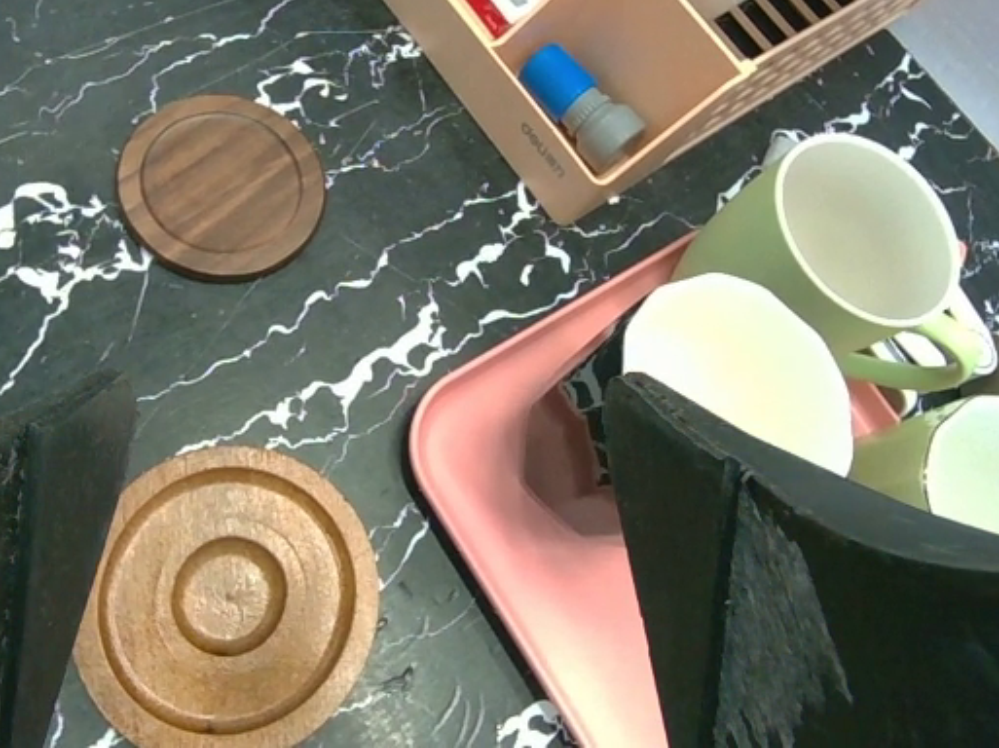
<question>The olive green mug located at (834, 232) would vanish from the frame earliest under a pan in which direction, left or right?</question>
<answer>left</answer>
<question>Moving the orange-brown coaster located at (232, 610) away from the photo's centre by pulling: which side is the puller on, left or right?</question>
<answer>left</answer>
